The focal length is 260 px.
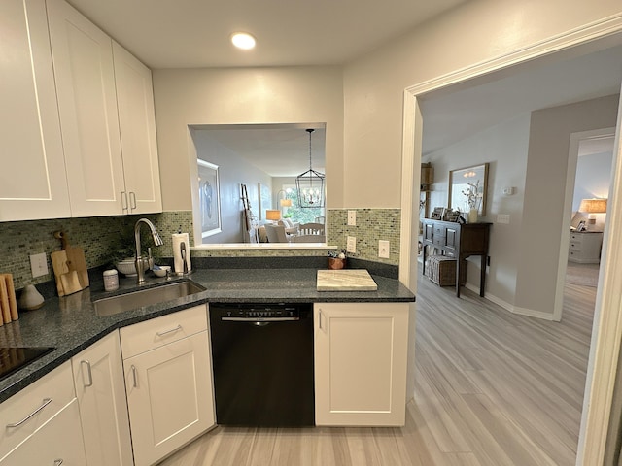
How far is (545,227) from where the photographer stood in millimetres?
3029

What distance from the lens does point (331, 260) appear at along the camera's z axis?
1.93 meters

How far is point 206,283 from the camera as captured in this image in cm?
169

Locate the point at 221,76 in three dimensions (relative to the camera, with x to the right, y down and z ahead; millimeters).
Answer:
(-646, -1127, 1885)

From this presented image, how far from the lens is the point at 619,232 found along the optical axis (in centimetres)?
102

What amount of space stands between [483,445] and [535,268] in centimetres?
242

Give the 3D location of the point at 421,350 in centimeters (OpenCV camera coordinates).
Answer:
(104, 112, 248)

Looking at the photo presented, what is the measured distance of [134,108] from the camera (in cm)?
169

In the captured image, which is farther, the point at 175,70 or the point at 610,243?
the point at 175,70

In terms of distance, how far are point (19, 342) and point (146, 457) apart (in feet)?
2.80

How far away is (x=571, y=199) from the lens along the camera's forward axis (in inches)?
115

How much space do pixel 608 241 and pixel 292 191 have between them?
32.6ft

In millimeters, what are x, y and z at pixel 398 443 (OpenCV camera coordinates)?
(521, 1246, 1555)

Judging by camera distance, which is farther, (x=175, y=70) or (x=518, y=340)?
(x=518, y=340)

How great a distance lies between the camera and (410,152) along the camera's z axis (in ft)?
5.26

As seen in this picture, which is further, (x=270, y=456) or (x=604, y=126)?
(x=604, y=126)

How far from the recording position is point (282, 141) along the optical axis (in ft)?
14.2

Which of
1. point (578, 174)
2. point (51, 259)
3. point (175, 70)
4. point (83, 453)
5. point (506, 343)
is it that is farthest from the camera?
point (578, 174)

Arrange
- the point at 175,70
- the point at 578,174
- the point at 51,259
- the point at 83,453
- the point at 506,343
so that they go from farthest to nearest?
1. the point at 578,174
2. the point at 506,343
3. the point at 175,70
4. the point at 51,259
5. the point at 83,453

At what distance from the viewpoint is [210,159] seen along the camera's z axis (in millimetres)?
3883

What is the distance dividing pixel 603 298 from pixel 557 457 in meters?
1.07

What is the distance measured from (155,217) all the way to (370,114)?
5.73ft

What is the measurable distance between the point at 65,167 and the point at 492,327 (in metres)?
3.82
